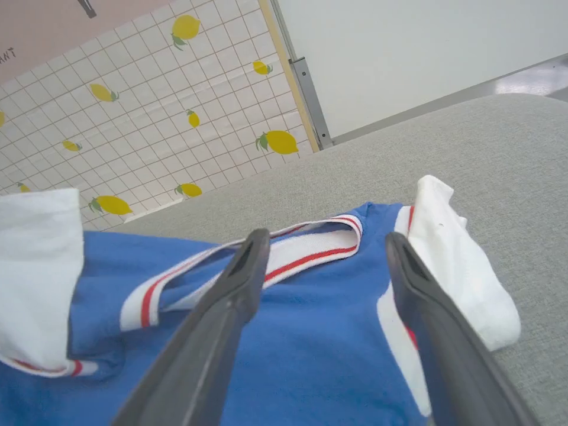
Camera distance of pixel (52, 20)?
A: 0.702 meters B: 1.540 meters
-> A
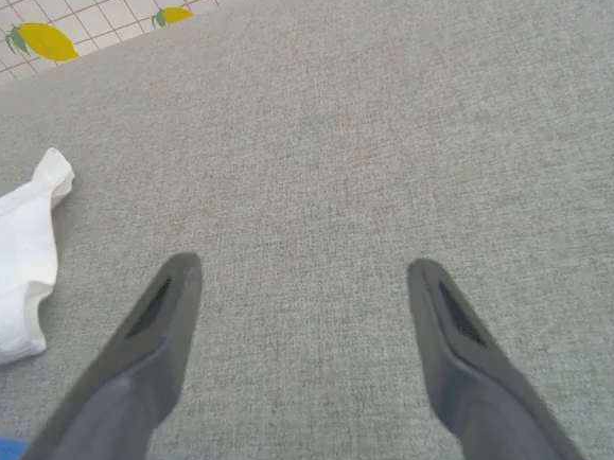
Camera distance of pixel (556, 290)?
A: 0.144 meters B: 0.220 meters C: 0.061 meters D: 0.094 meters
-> A
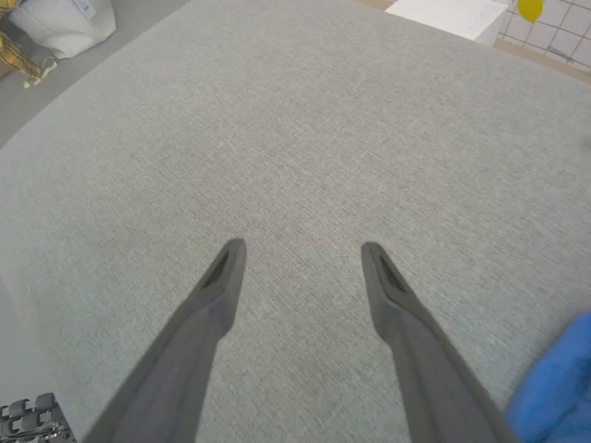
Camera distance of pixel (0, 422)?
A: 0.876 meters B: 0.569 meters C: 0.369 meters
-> C
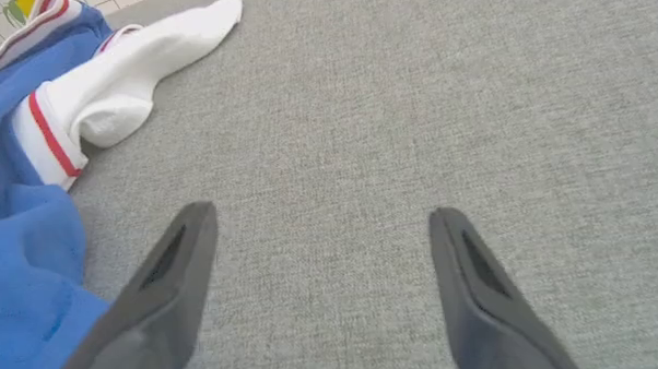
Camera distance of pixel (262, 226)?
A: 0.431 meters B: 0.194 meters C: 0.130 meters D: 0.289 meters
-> B
